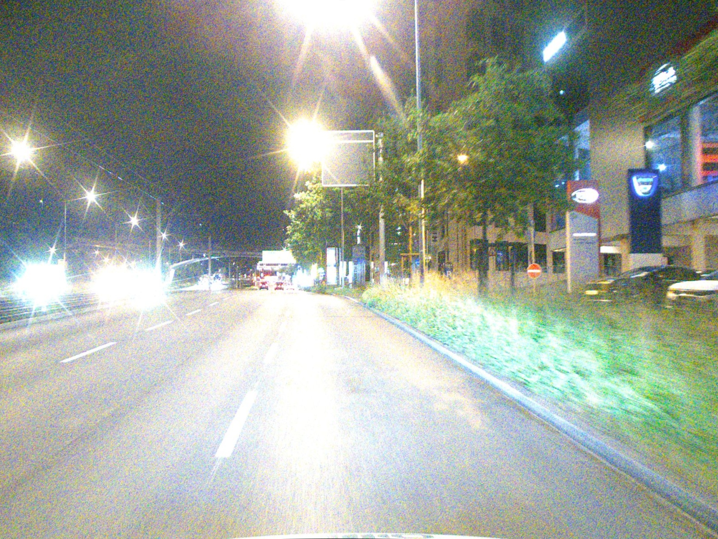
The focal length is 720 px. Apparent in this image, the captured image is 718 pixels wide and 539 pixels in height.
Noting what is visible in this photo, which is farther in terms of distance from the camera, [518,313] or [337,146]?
[337,146]

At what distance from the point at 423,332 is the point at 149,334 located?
626 cm

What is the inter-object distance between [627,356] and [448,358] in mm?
5297

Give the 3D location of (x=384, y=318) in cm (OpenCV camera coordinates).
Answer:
(84, 151, 2370)

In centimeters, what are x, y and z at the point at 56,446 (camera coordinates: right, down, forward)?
(-259, 144, 615)

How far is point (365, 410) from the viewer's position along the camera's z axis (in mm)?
8004

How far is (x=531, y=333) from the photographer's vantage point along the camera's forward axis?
10537mm

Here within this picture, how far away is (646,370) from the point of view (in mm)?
6828

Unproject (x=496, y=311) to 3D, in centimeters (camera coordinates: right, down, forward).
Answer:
(237, 69, 1260)

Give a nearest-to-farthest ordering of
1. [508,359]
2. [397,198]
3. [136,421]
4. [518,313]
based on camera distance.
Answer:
[136,421] < [508,359] < [518,313] < [397,198]

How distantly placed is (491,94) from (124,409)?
10375 mm

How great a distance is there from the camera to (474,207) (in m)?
16.7

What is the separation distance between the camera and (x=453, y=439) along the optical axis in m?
6.66

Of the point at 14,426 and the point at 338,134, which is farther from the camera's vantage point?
the point at 338,134

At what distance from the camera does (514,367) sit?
996 centimetres

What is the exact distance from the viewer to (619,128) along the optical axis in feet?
105

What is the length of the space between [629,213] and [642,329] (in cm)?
1908

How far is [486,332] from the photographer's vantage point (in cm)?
1186

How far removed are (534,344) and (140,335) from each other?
377 inches

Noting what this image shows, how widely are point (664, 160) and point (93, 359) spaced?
2373 cm

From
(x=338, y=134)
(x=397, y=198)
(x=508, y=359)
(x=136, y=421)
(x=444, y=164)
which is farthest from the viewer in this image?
(x=338, y=134)

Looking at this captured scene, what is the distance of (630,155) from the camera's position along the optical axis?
31.0 meters

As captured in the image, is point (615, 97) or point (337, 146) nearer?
point (615, 97)
